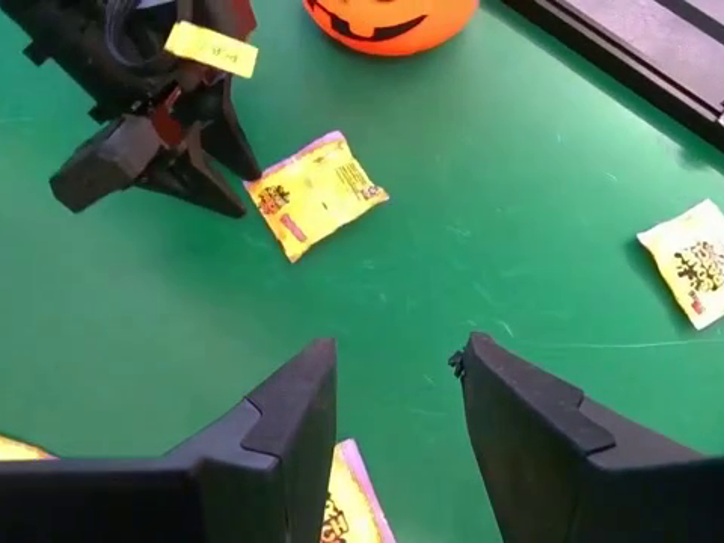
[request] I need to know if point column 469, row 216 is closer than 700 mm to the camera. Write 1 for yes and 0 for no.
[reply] 1
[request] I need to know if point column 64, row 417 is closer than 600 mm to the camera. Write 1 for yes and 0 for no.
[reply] 1
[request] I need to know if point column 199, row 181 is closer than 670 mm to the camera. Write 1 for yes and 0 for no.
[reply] 1
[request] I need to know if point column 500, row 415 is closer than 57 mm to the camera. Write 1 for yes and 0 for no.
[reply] 0
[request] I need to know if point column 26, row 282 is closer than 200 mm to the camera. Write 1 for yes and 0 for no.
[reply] 0
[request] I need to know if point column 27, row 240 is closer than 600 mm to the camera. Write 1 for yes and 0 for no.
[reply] 1
